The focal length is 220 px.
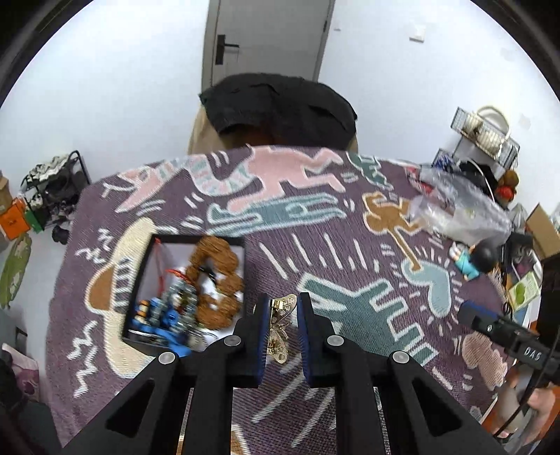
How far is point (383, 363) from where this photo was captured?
0.221 ft

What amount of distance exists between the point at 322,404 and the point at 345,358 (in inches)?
5.88

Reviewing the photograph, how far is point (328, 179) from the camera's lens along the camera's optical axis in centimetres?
42.3

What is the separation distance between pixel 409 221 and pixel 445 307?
0.191 meters

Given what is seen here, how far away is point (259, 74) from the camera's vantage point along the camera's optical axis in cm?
51.8

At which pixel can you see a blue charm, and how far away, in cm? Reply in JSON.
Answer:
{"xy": [168, 320], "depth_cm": 17.5}

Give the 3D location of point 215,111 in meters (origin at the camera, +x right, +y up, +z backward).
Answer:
(-0.173, 0.344, -0.465)

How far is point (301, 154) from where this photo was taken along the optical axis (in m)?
0.415

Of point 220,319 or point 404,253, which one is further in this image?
point 404,253

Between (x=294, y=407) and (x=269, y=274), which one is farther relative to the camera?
(x=269, y=274)

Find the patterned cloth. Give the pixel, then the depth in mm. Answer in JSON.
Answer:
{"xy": [315, 245], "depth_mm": 299}

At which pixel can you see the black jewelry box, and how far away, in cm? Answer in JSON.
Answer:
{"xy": [140, 280], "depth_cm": 17.1}

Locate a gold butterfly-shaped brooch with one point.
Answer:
[280, 326]

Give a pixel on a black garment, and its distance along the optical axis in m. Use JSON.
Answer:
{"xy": [280, 105], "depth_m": 0.531}

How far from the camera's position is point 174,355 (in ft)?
0.221

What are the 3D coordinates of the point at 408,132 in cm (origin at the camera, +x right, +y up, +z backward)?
(63.2, 55.2, -83.4)

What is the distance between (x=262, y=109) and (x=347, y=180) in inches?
12.00

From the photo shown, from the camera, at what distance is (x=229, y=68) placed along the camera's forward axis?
1084mm

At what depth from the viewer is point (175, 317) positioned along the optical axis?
0.586 feet

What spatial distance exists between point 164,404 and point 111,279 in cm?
24.8

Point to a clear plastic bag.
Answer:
[459,210]

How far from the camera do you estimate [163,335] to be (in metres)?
0.131

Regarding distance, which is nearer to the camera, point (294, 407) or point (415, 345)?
point (294, 407)
